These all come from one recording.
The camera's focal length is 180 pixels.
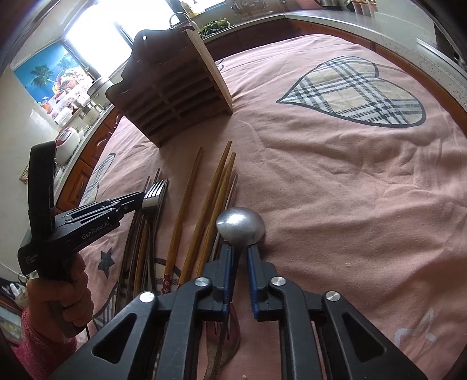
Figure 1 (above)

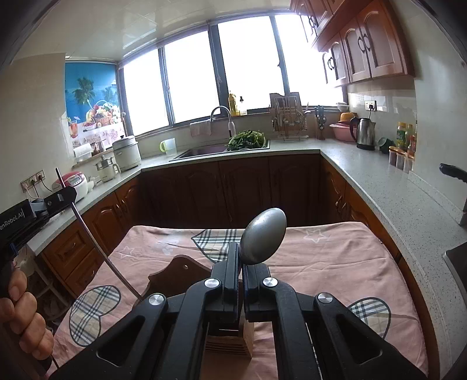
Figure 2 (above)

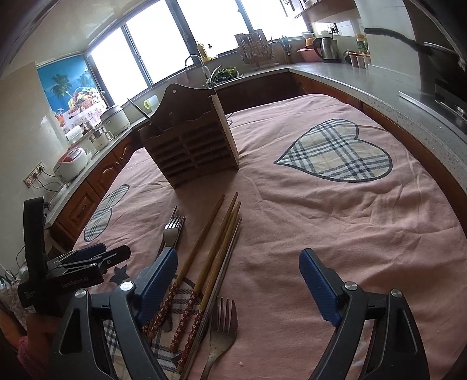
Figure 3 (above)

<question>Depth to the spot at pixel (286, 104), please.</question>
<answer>Approx. 499 mm.</answer>
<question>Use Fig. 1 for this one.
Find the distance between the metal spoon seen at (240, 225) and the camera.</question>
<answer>Approx. 121 mm.</answer>
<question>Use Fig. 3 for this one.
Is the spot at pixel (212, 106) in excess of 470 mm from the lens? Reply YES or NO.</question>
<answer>NO.</answer>
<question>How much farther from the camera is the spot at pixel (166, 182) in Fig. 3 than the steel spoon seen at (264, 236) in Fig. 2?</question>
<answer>290 mm.</answer>
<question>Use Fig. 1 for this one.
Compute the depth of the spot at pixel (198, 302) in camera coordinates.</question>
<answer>Approx. 70 mm.</answer>
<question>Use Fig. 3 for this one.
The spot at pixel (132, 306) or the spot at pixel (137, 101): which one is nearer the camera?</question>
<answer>The spot at pixel (132, 306).</answer>
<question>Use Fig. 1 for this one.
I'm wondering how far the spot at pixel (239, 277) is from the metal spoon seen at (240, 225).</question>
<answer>Approx. 38 mm.</answer>
